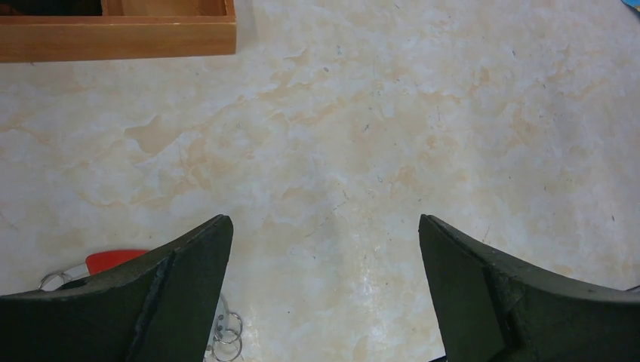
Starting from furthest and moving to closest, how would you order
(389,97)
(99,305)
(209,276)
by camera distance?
(389,97), (209,276), (99,305)

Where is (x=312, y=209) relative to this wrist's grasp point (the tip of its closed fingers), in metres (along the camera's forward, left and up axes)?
(0.146, 0.011, -0.006)

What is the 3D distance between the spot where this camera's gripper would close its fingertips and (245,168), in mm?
154

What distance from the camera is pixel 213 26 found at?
248mm

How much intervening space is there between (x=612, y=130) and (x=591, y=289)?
473 mm

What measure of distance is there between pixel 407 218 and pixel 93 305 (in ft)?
0.941

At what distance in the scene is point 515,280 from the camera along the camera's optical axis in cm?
7.8

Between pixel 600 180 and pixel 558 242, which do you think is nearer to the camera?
pixel 558 242

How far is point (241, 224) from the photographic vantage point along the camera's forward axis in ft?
0.906

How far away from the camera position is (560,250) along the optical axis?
1.201 ft

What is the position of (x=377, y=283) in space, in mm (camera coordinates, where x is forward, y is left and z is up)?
(302, -49, -95)

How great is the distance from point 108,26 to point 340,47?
19.6 centimetres

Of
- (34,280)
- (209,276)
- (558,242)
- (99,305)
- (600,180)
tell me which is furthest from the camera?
(600,180)

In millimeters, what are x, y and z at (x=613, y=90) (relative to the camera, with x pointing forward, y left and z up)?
(427, -381, 120)

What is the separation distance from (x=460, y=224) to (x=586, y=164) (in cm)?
20.0

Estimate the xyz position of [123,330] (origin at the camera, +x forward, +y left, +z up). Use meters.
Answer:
(0.069, 0.043, -0.032)

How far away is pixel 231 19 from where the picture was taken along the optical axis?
248mm

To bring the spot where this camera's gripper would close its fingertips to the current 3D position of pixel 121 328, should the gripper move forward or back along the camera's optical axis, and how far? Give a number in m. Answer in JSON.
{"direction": "back", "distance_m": 0.081}

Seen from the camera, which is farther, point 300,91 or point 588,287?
point 300,91

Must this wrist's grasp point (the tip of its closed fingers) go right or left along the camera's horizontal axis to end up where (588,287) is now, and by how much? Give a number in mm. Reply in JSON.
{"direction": "right", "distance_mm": 61}

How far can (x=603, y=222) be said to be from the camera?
390 mm

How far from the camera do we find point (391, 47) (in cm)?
34.1

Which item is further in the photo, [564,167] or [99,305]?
[564,167]

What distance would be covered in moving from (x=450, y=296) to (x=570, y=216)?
0.359m

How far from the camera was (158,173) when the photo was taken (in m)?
0.263

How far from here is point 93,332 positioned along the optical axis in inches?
2.39

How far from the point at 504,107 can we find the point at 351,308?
28.2 cm
